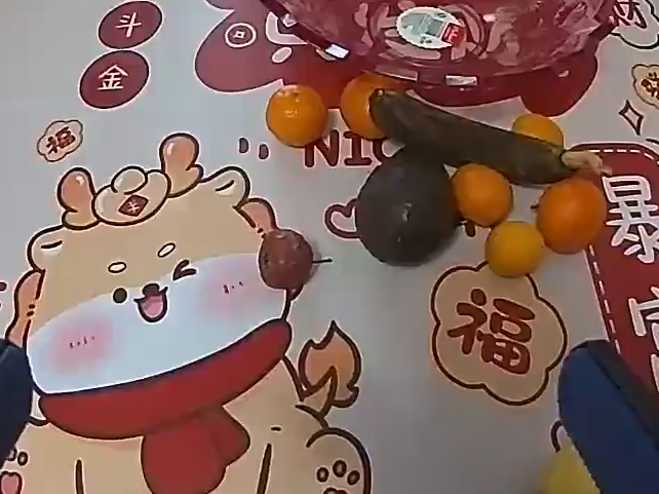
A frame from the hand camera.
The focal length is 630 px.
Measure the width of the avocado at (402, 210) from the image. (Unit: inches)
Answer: 2.5 inches
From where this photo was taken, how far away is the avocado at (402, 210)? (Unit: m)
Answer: 0.332 metres
